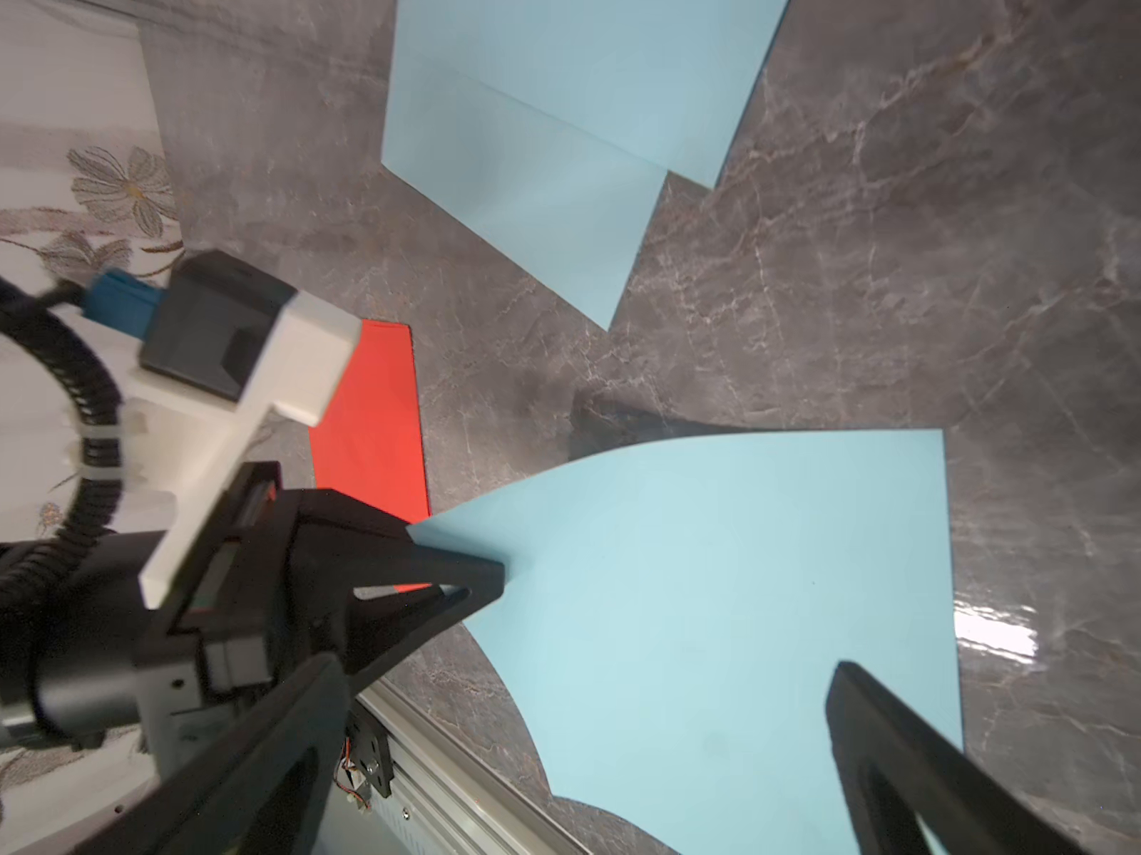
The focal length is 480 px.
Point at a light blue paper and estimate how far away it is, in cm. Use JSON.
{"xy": [639, 69], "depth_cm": 17.0}
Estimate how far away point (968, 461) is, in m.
0.131
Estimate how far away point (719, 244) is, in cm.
16.3
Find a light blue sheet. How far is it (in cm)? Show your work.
Location: (553, 194)
Edge pixels: (466, 224), (538, 112)
Size in pixels = sqrt((538 - 466)^2 + (224 - 112)^2) = 133 px
Real size ≈ 6.2 cm
Distance from the camera = focal length * real size / size in pixels = 480 * 6.2 / 133 = 22.4 cm
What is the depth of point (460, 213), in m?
0.247
